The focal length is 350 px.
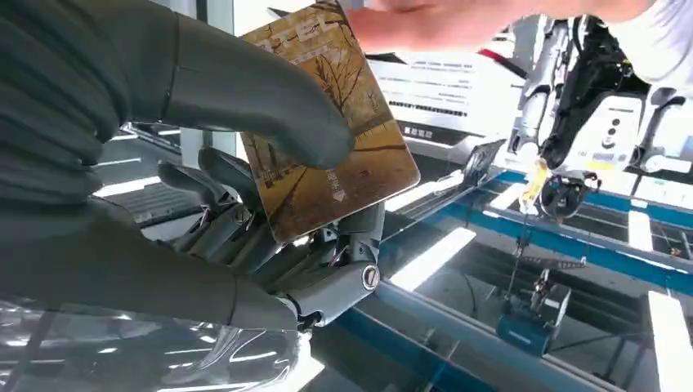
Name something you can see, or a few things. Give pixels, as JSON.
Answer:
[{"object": "card", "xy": [368, 173]}]

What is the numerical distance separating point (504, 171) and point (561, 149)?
16.242 feet

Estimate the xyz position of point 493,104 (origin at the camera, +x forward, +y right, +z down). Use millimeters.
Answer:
(6442, 2672, -1718)

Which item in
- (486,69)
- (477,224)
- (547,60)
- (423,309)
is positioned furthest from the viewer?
(486,69)

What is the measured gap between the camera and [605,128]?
4.871 ft

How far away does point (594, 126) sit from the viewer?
148.9cm

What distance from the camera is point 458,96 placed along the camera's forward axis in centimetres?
680.3

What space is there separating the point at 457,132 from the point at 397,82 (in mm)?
1700

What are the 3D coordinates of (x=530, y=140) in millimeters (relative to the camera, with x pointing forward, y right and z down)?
(1605, 838, -265)

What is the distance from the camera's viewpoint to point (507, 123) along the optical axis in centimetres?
634.6

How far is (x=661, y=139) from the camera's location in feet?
5.142

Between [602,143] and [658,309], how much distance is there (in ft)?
6.510

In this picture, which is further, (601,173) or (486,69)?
(486,69)

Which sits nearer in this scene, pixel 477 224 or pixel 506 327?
pixel 506 327

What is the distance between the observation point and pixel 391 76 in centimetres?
757.2

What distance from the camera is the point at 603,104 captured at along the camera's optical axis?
1448mm

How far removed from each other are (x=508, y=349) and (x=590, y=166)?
3.629 feet

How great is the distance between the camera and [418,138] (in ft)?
24.652
